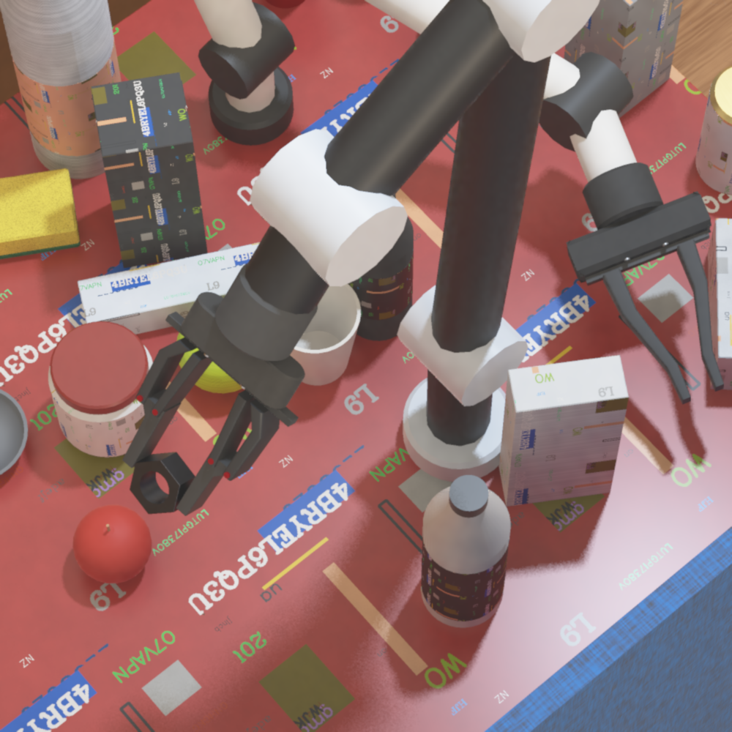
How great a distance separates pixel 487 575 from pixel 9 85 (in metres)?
0.982

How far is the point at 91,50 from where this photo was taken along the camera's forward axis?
2172mm

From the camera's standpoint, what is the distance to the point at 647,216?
7.096ft

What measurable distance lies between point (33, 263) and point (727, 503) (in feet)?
2.105

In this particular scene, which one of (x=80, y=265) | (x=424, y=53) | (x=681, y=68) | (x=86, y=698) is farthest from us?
(x=681, y=68)

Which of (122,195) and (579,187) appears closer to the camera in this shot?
(122,195)

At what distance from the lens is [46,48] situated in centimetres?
214.7

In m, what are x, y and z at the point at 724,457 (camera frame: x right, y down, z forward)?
(0.304, 0.078, 2.213)

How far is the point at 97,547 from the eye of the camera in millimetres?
2120

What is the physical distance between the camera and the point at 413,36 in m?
2.402

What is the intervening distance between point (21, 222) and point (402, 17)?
1.283 ft

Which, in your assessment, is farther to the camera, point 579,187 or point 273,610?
point 579,187

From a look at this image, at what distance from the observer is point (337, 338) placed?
2.261 meters

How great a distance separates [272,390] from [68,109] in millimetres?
563

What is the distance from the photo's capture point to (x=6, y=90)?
9.124 feet

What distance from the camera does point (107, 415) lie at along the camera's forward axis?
84.49 inches

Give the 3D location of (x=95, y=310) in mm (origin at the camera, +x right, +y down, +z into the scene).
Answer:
(-232, -47, 2235)

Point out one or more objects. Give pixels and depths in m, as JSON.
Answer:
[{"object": "jar", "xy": [99, 386], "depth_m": 2.140}, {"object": "bottle", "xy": [464, 553], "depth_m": 2.015}]
